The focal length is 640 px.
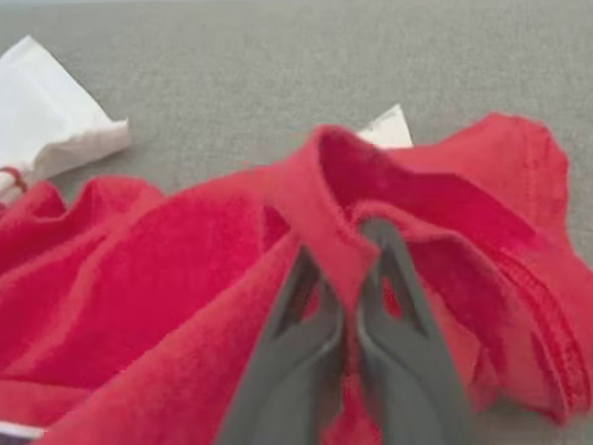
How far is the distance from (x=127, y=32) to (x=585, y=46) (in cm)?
24.8

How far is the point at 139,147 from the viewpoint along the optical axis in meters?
0.28

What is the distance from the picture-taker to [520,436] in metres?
0.17

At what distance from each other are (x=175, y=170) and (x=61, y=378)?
99 mm

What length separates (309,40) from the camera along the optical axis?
329 mm

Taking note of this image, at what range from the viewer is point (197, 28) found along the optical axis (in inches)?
14.16

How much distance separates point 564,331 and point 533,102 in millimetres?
147

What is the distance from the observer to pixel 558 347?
14.2 cm

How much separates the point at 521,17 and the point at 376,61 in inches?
3.41

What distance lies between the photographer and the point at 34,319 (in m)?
0.20

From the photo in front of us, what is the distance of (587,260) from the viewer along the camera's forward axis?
0.654ft

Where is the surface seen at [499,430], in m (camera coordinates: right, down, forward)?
(0.057, 0.058, 0.168)

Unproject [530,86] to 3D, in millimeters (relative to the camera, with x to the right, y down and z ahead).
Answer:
(104, -61, 268)

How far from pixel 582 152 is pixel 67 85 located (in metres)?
0.24

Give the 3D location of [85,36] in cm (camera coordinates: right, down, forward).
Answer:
(-11.8, -10.5, 36.9)

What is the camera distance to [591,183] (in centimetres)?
22.2

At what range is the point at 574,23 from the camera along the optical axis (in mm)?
308
